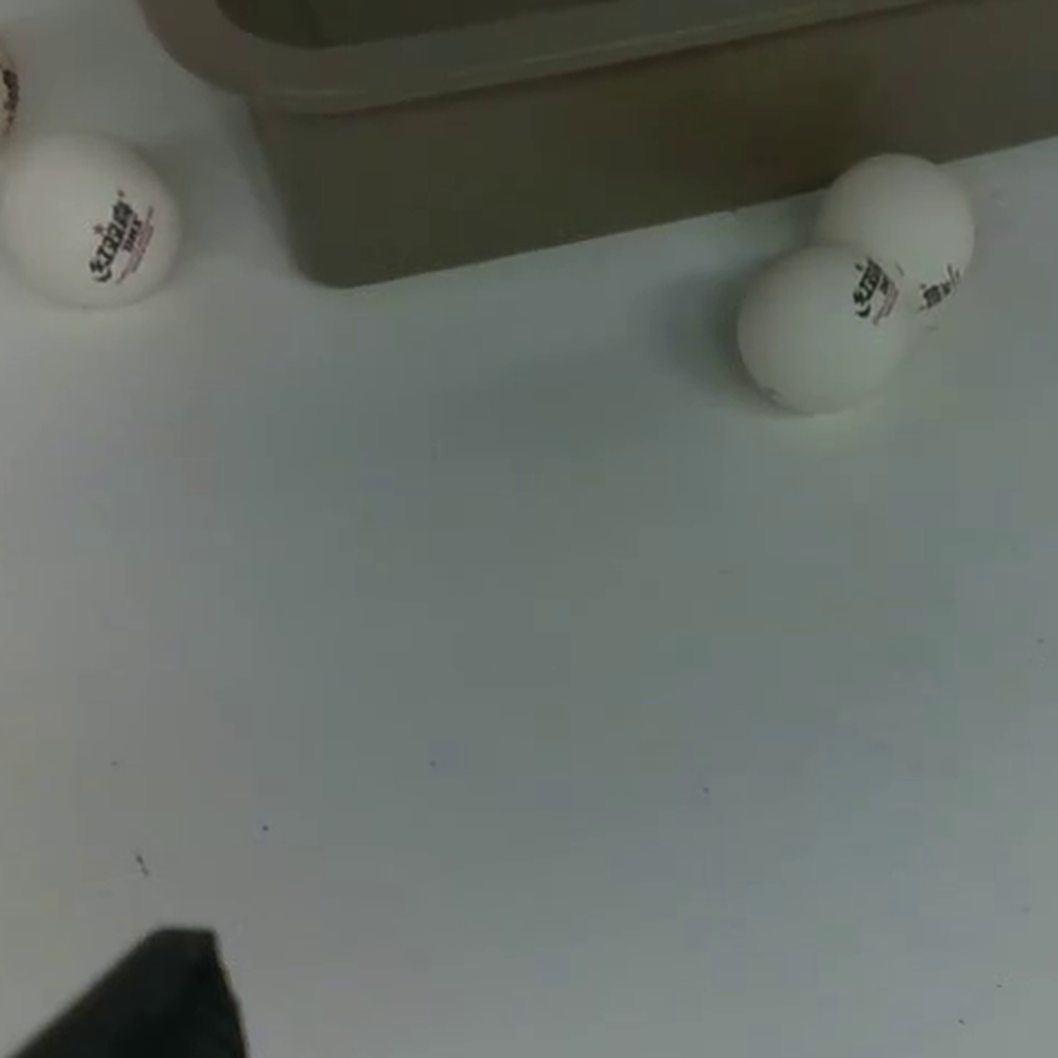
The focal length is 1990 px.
How wide is the white ball located at column 85, row 217, so I know how far to open the claw in centimetres?
4.0

